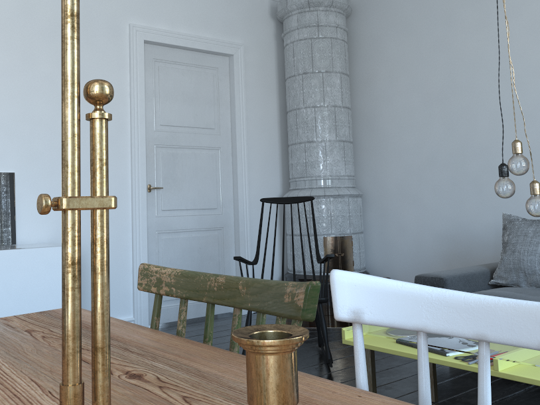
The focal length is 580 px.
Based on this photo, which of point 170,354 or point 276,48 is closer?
point 170,354

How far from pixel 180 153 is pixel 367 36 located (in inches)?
82.8

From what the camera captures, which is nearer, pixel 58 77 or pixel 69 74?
pixel 69 74

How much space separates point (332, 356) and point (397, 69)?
8.83 ft

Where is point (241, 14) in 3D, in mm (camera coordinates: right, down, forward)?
(-271, -1773, 5385)

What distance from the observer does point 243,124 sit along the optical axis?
5325mm

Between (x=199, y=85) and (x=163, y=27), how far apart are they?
600 millimetres

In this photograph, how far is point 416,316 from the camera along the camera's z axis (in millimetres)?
715

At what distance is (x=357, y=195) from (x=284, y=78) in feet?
4.55

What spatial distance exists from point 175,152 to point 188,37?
102 centimetres

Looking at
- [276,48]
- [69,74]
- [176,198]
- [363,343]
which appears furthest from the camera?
[276,48]

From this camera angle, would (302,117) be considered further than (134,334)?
Yes

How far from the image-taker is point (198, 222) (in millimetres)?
5076

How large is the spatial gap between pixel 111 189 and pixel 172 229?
26.1 inches

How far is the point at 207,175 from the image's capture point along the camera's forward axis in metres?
5.15

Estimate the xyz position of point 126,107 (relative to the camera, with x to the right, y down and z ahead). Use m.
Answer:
(-1.16, -0.76, 4.61)

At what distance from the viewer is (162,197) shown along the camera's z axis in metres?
4.86

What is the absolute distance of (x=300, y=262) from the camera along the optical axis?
525 cm

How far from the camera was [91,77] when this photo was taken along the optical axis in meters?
4.42

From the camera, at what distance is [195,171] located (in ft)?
16.6

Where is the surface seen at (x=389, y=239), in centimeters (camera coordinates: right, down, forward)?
(107, 33, 534)

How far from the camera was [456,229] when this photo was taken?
482 cm

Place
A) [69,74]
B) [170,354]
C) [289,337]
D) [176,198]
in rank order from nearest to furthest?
[289,337] → [69,74] → [170,354] → [176,198]
